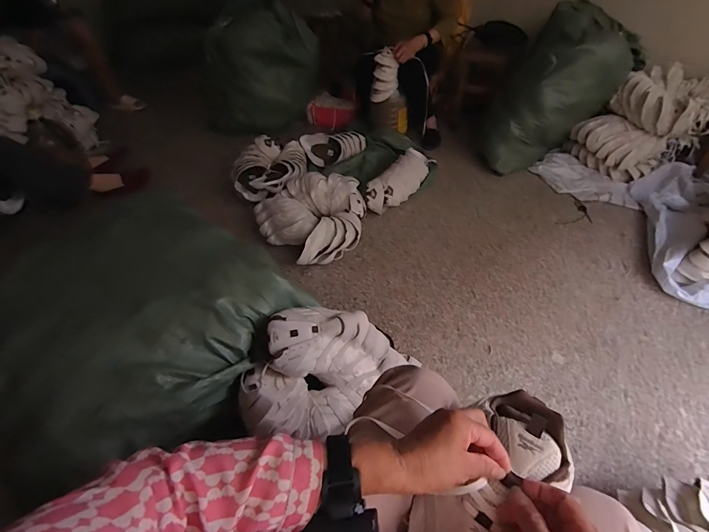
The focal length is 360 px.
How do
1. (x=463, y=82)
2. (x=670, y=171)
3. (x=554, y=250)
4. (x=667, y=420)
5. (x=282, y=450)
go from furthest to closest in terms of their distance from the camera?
(x=463, y=82)
(x=670, y=171)
(x=554, y=250)
(x=667, y=420)
(x=282, y=450)

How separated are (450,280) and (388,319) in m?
0.267

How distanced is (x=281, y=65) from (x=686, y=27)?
6.589ft

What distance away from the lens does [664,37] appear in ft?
6.061

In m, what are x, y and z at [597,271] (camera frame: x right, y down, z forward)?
(0.815, 0.017, 1.199)

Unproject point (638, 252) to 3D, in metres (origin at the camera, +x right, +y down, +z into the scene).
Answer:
(1.001, -0.047, 1.259)

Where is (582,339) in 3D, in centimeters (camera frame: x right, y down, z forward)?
(64.2, 20.6, 100.4)

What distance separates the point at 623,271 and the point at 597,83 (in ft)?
2.521

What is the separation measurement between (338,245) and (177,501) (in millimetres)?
976

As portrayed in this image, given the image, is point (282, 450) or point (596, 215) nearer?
point (282, 450)

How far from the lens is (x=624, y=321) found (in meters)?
1.053

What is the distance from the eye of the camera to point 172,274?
1.005 metres

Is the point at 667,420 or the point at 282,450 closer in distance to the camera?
the point at 282,450

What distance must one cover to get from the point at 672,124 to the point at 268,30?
1.675 m

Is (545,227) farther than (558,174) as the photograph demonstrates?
No

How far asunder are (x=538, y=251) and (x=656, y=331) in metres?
0.408

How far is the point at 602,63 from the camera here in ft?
4.485

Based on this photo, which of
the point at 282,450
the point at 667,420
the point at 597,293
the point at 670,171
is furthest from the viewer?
the point at 670,171

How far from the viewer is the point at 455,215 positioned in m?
1.418

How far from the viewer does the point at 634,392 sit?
35.18 inches

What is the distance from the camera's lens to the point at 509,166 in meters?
1.610

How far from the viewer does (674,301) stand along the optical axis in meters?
1.112

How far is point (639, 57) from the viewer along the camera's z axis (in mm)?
1389
